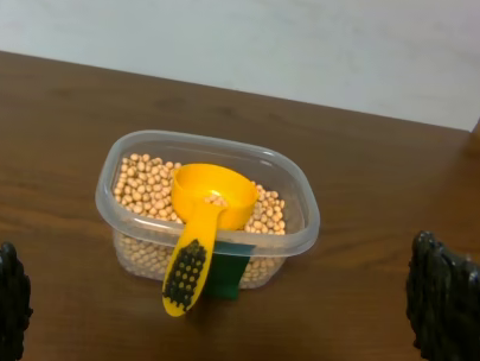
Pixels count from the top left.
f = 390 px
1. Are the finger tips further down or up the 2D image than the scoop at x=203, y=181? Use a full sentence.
The finger tips are further down in the 2D image.
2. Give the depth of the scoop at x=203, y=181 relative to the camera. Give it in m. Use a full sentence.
The z-distance from the camera to the scoop at x=203, y=181 is 0.313 meters.
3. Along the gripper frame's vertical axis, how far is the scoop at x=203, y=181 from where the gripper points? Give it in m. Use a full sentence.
The gripper's vertical error to the scoop at x=203, y=181, expressed in its own frame, is 0.085 meters down.
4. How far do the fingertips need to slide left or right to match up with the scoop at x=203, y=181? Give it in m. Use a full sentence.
Relative to the jaws, the side-to-side position of the scoop at x=203, y=181 is 0.006 meters left.
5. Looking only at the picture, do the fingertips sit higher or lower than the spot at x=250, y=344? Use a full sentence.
The fingertips are higher in the picture.
